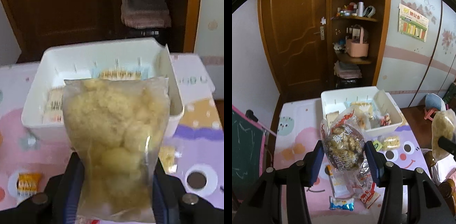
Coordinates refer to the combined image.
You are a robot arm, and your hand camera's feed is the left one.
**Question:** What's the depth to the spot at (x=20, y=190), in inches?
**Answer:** The spot at (x=20, y=190) sits about 14.7 inches away.

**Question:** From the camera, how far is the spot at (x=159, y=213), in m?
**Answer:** That's 0.081 meters.

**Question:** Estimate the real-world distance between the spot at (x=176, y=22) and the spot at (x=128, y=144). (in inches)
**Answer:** About 42.1 inches, straight-line.

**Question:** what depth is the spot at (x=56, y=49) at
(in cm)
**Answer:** Approximately 52.8 centimeters.

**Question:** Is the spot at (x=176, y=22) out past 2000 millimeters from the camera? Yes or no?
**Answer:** No

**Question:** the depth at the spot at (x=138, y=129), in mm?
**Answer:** I'd estimate 99 millimeters.

